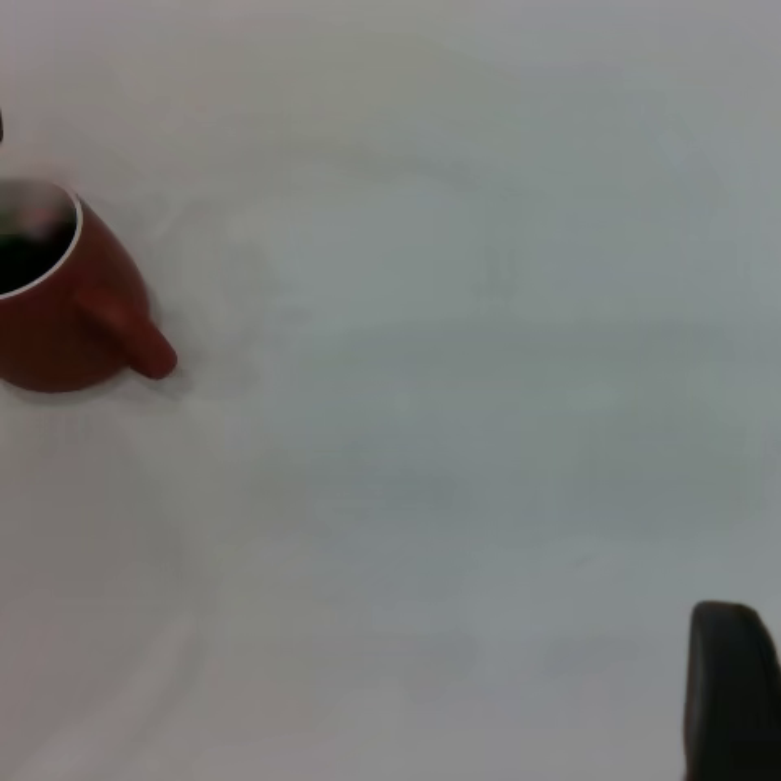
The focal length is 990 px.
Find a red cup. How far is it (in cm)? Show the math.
Pixel: (65, 326)
Endpoints: (88, 207), (88, 388)
Span in the image = 388 - 207 = 181 px
Physical span ≈ 9.8 cm
Distance = focal length · physical span / span in the image = 990 · 9.8 / 181 = 53.6 cm
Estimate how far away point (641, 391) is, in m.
0.541
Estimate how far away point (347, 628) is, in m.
0.477
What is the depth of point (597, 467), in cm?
51.9
